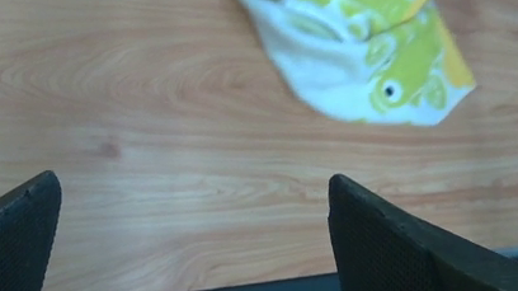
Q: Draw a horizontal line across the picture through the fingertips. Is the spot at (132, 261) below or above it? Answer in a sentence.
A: In the picture, the spot at (132, 261) is below the fingertips.
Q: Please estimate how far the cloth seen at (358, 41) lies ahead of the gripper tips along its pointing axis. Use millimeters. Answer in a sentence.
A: Along the gripper's pointing direction, the cloth lies ahead of the fingertips by 252 millimetres.
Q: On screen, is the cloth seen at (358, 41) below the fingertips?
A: No.
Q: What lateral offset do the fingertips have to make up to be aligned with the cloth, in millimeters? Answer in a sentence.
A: Relative to the jaws, the side-to-side position of the cloth is 143 millimetres right.
